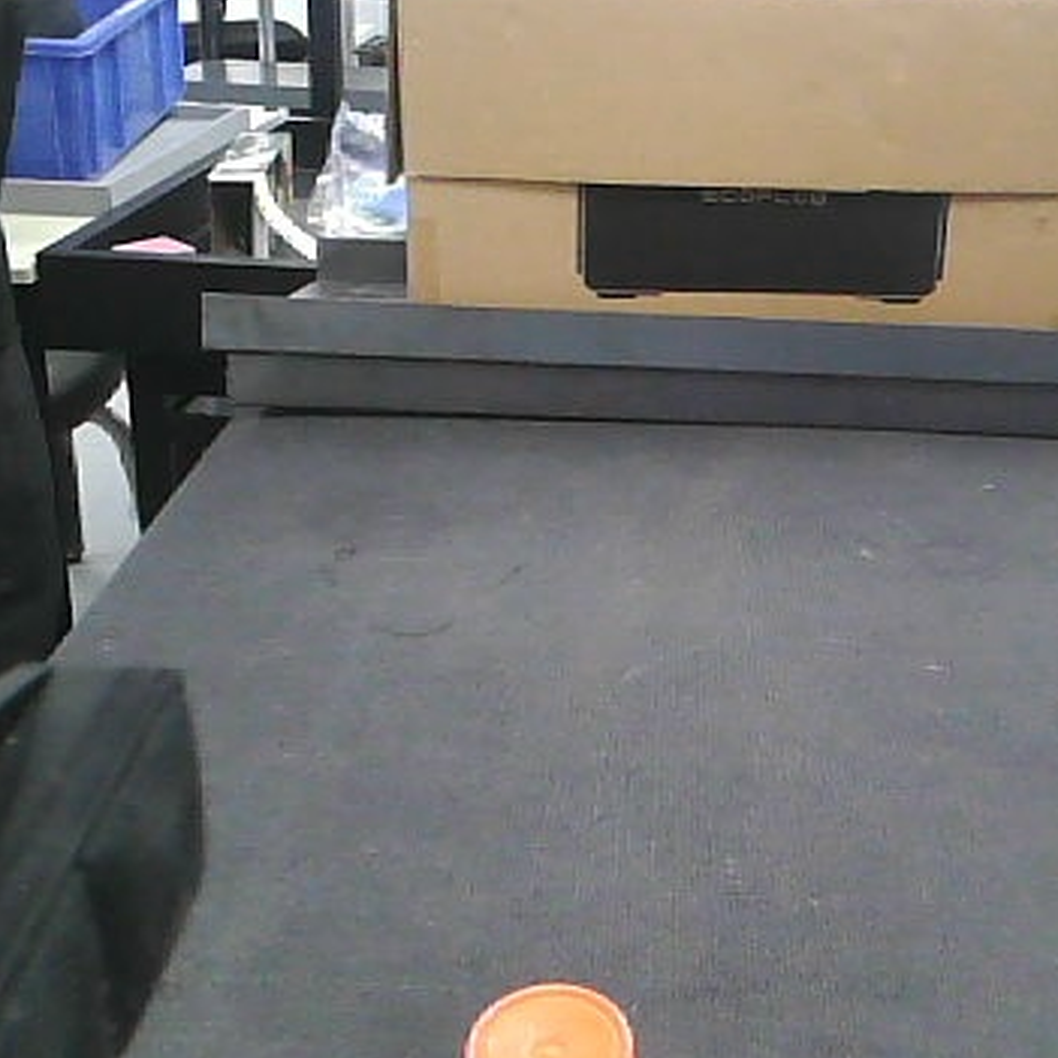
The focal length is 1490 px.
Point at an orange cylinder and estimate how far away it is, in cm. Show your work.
Pixel: (550, 1056)
Endpoints: (465, 1050), (634, 1050)
Apparent size = 634 − 465 = 169 px
Physical size ≈ 4.5 cm
Distance = focal length × physical size / apparent size = 1490 × 4.5 / 169 = 39.7 cm
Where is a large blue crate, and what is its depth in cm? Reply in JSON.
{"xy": [94, 91], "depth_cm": 149.9}
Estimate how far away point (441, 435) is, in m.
0.95
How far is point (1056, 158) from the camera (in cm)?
94.3
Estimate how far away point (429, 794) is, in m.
0.62
